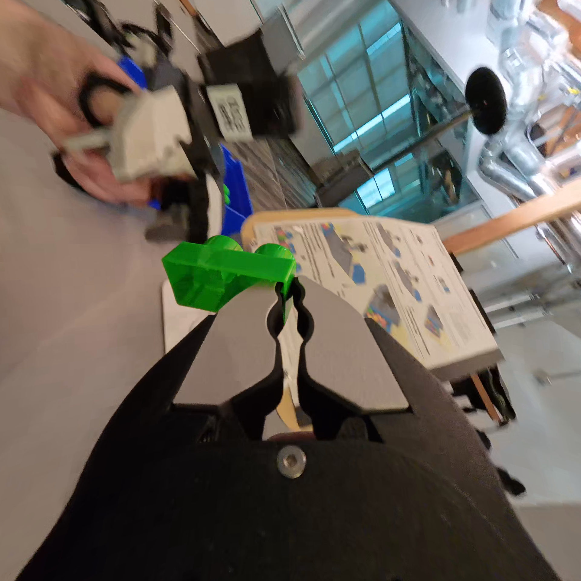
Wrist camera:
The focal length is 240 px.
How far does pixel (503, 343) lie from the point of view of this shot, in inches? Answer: Approximately 139.1 in
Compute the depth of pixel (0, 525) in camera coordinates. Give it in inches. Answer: Approximately 7.6 in
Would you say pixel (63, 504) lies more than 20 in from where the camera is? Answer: No
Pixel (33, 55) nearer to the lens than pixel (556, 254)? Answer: Yes
